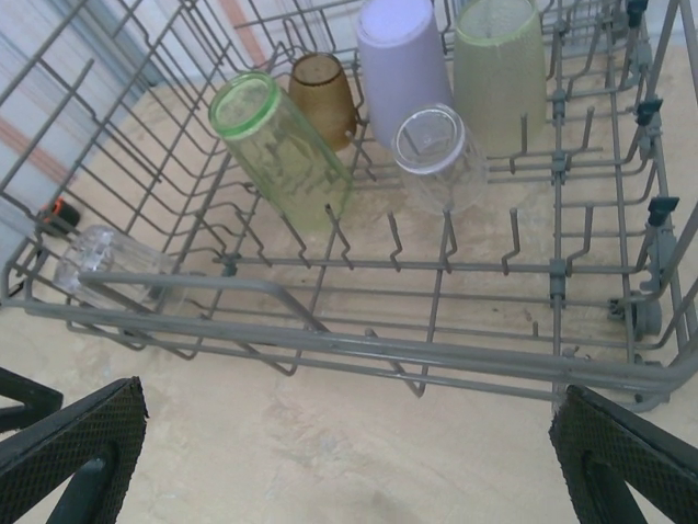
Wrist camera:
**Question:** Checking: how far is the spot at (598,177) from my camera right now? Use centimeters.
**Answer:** 37.9

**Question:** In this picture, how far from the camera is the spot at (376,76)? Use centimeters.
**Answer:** 35.4

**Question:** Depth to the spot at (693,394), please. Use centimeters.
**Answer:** 28.4

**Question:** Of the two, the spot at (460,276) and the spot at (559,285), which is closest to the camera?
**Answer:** spot at (559,285)

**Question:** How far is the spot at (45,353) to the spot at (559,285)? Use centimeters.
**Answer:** 57.7

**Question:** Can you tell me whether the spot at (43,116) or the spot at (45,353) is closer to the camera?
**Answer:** spot at (45,353)

